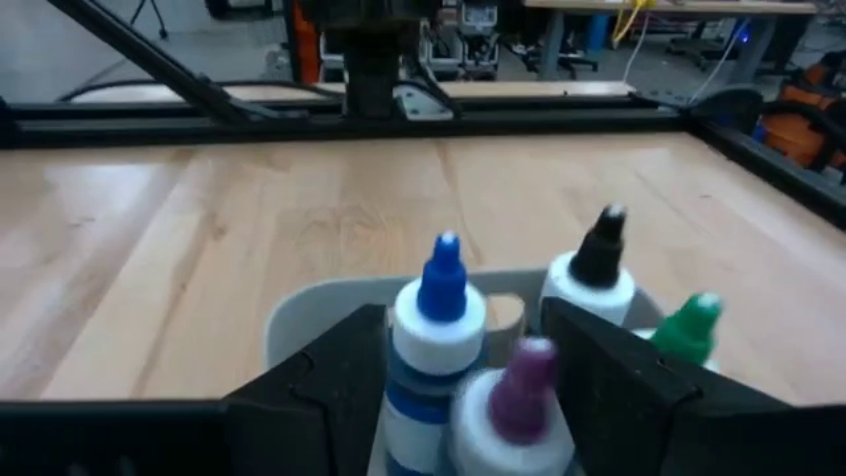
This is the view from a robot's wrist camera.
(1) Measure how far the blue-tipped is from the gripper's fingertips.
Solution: 9 mm
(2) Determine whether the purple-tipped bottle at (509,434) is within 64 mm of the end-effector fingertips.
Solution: yes
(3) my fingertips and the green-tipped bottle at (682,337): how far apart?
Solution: 50 mm
